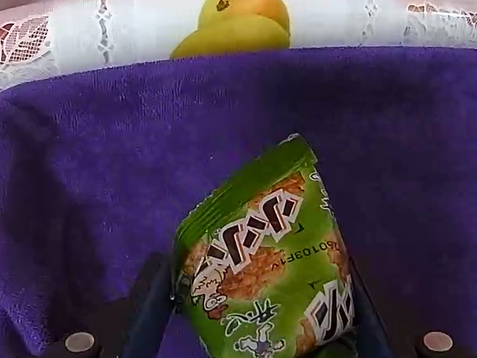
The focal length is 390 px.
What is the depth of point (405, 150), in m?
0.200
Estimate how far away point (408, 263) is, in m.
0.171
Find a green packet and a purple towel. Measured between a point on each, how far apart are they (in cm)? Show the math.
Green packet: at (264, 272), depth: about 9.5 cm
Purple towel: at (392, 132), depth: about 20.4 cm
Difference across the image: about 8.5 cm
Depth difference = 20.4 - 9.5 = 10.9 cm
Total distance = sqrt(difference across the image^2 + depth difference^2) = sqrt(8.5^2 + 10.9^2) = 13.8 cm
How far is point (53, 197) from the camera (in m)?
0.148
